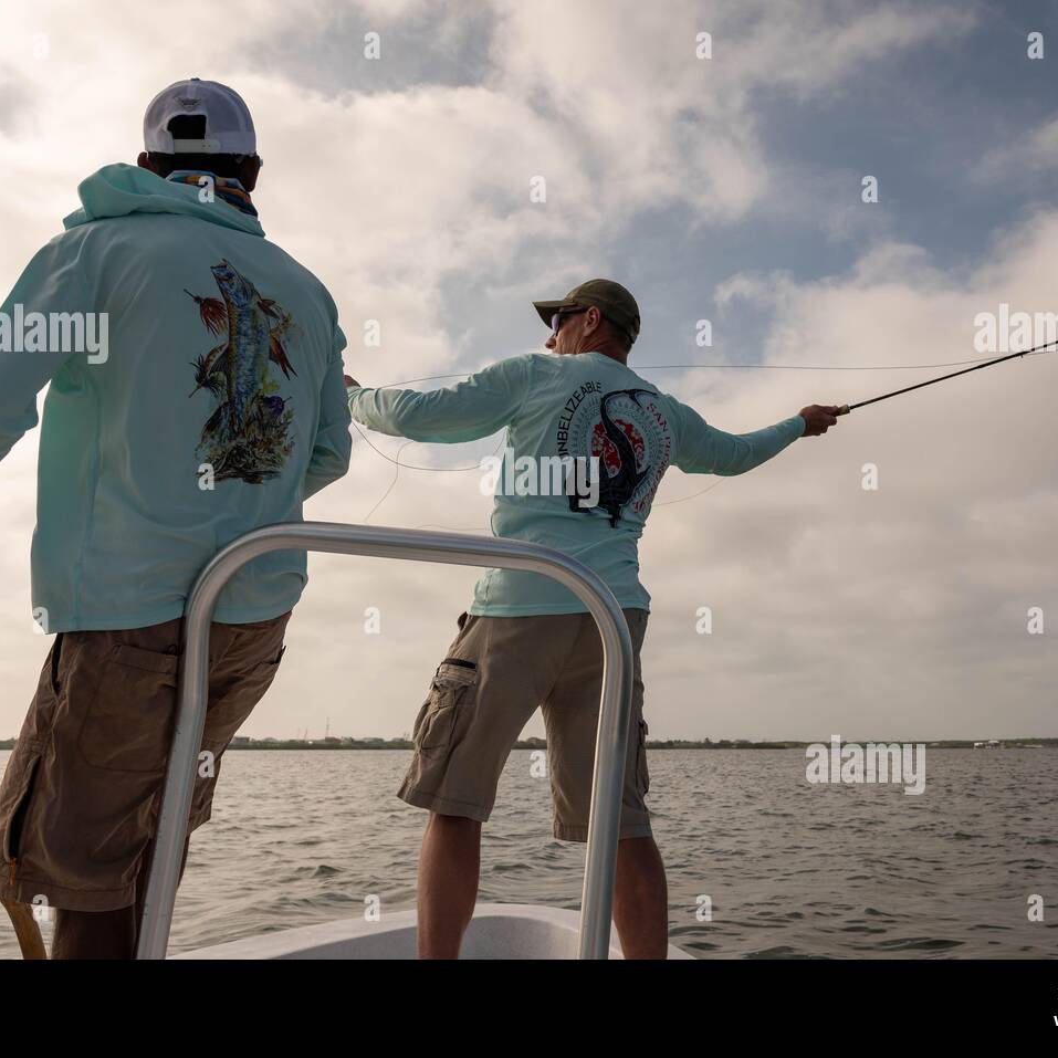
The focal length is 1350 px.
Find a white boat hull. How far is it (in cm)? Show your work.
Position in the image: (397, 939)
Opposite edges: (174, 956), (691, 956)
Span in the image = 691 - 174 = 517 px
True span: about 131.1 cm
Depth = focal length * true span / span in the image = 1350 * 131.1 / 517 = 342.3 cm
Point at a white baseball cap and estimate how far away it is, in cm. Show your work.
Position in the image: (215, 114)
Opposite edges: (146, 115), (253, 123)
Span in the image = sqrt((253 - 146)^2 + (123 - 115)^2) = 107 px
True span: about 17.3 cm
Depth = focal length * true span / span in the image = 1350 * 17.3 / 107 = 218.3 cm
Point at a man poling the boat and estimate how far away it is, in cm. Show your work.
Position in the image: (138, 496)
Opposite edges: (66, 956), (203, 86)
Span in the image = sqrt((203 - 66)^2 + (956 - 86)^2) = 881 px
True span: about 128.2 cm
Depth = focal length * true span / span in the image = 1350 * 128.2 / 881 = 196.4 cm
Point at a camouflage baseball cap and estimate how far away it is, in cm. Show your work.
Position in the image: (600, 301)
Opposite edges: (535, 302), (638, 307)
Span in the image = sqrt((638 - 535)^2 + (307 - 302)^2) = 103 px
True span: about 23.6 cm
Depth = focal length * true span / span in the image = 1350 * 23.6 / 103 = 309.3 cm
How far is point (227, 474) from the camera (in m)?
2.008
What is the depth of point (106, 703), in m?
1.895
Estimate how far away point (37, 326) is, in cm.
191.1
